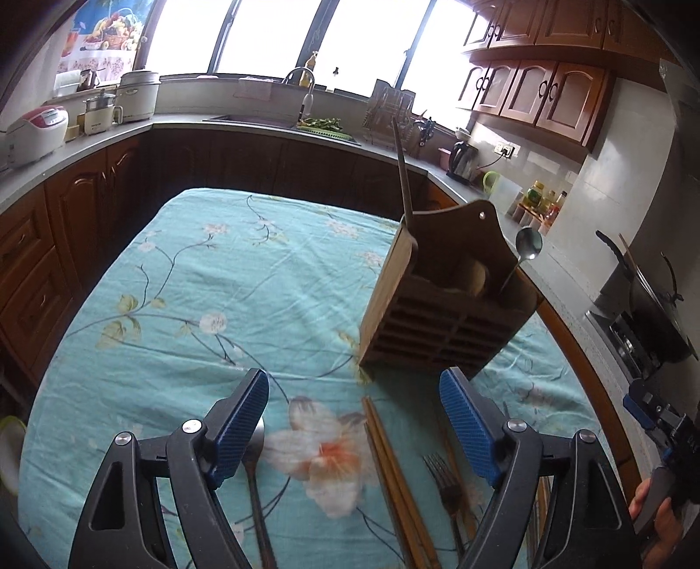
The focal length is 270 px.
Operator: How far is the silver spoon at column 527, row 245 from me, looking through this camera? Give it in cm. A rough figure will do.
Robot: approximately 24 cm
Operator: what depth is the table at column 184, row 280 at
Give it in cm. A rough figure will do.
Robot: approximately 27 cm
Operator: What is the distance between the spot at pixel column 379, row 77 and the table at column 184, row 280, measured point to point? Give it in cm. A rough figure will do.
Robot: approximately 187 cm
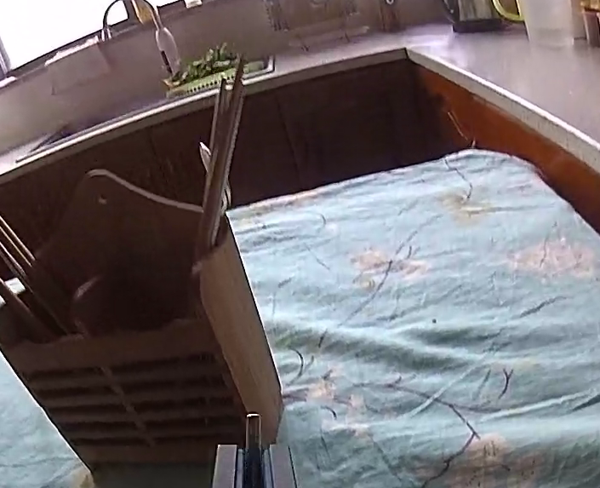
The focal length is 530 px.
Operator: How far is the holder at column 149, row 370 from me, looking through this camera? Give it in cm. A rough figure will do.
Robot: approximately 27 cm
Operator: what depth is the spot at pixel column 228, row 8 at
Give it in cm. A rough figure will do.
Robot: approximately 166 cm
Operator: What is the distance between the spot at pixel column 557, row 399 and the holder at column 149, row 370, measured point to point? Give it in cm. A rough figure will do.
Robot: approximately 24 cm
